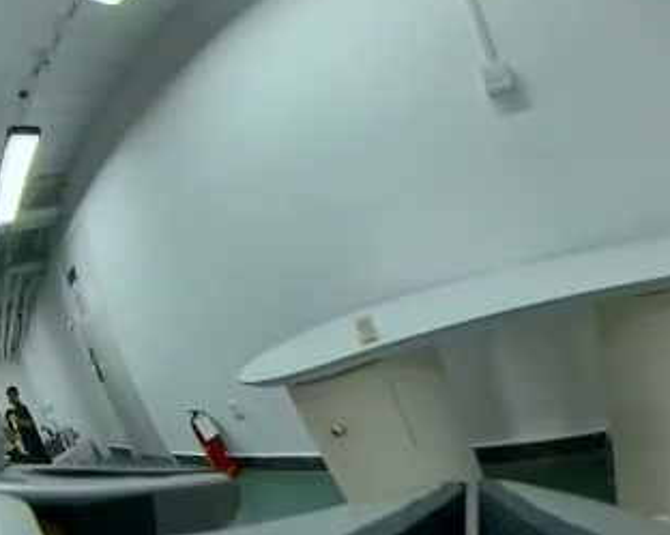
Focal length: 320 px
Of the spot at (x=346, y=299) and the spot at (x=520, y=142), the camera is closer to the spot at (x=520, y=142).
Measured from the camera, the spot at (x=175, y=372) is 2.03 meters away.
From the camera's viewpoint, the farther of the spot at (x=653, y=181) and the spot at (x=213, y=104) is the spot at (x=213, y=104).
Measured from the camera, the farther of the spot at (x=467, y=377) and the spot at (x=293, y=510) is the spot at (x=293, y=510).
